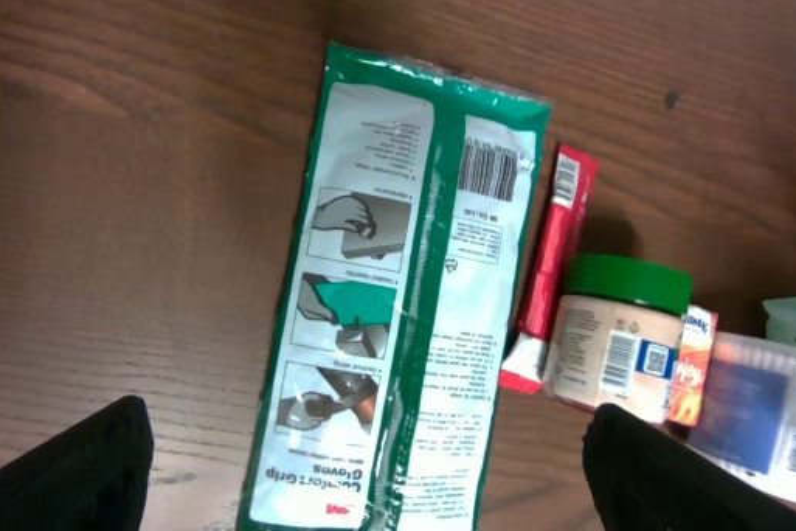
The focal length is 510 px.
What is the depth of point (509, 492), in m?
0.309
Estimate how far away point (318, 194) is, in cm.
26.8
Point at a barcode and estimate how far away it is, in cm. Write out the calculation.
Location: (489, 160)
Opposite edges: (482, 195), (495, 145)
Size in the image = √((495 − 482)² + (195 − 145)²) = 52 px
Actual size ≈ 3.0 cm
Depth = focal length × actual size ÷ size in the image = 510 × 3.0 ÷ 52 = 29.4 cm
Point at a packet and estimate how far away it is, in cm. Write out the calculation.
Location: (368, 454)
Opposite edges: (285, 286), (506, 329)
Size in the image = √((506 − 285)² + (329 − 286)²) = 225 px
Actual size ≈ 13.0 cm
Depth = focal length × actual size ÷ size in the image = 510 × 13.0 ÷ 225 = 29.5 cm
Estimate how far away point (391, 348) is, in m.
0.273
